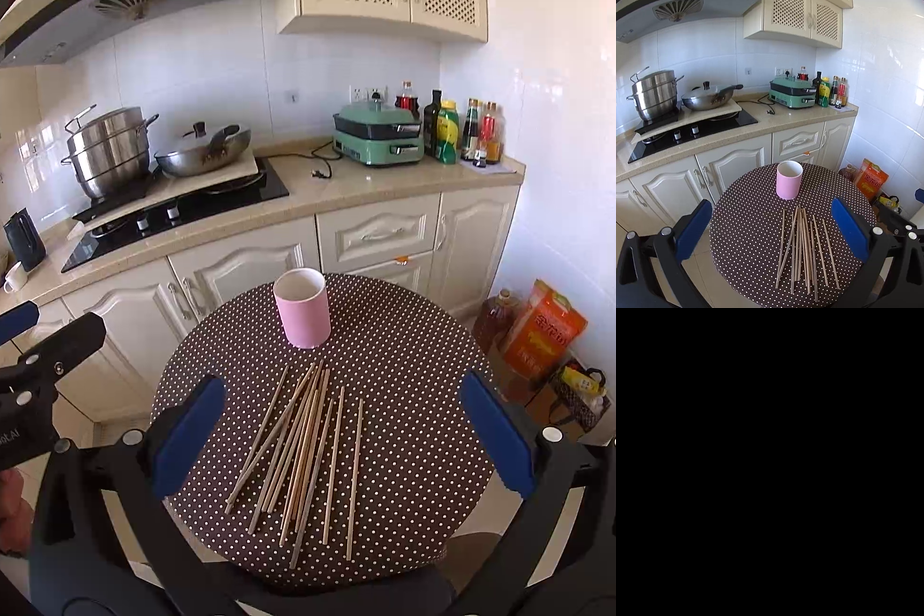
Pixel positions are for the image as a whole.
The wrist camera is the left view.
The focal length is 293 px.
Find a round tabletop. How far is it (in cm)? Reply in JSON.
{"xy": [413, 332], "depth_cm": 49.9}
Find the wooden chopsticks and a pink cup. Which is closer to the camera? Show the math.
Wooden chopsticks: pixel (304, 446), depth: about 34.7 cm
Pink cup: pixel (303, 314), depth: about 43.2 cm
Compare the depths: 34.7 < 43.2
Closer to the camera: wooden chopsticks
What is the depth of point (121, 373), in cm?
81.4
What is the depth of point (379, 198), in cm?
76.8
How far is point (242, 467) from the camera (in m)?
0.328
